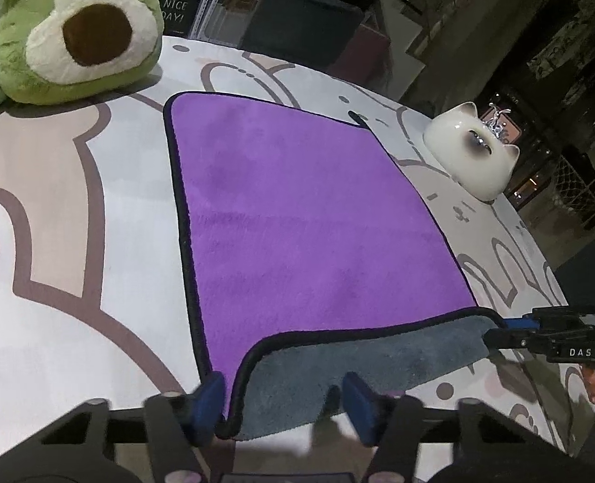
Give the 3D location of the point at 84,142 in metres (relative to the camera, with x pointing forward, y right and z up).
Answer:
(0.229, -0.166, 0.087)

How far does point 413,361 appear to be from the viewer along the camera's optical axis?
217 mm

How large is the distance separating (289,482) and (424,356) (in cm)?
19.8

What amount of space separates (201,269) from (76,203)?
0.099m

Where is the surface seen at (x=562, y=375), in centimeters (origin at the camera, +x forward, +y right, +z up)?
(36.3, 39.2, -17.3)

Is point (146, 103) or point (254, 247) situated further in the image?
point (146, 103)

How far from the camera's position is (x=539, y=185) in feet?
7.197

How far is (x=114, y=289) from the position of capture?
172 mm

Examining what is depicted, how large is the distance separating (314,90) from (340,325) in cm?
38.8

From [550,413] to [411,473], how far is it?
1.332ft

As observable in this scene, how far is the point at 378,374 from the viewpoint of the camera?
0.651 feet

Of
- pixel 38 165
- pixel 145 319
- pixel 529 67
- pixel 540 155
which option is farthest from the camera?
pixel 540 155

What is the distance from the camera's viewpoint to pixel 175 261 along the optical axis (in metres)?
0.202

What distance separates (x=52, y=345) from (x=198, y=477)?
5.22 inches

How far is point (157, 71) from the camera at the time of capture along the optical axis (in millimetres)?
342

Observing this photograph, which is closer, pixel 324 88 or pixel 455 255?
pixel 455 255

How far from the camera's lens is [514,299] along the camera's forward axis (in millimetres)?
398

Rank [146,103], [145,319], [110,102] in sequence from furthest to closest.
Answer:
1. [146,103]
2. [110,102]
3. [145,319]

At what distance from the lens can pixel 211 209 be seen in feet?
0.768

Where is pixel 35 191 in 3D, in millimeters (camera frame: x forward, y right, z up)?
(184, -175, 43)

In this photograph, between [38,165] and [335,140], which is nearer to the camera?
[38,165]

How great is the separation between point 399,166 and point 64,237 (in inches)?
15.81

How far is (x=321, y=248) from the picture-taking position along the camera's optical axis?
261mm
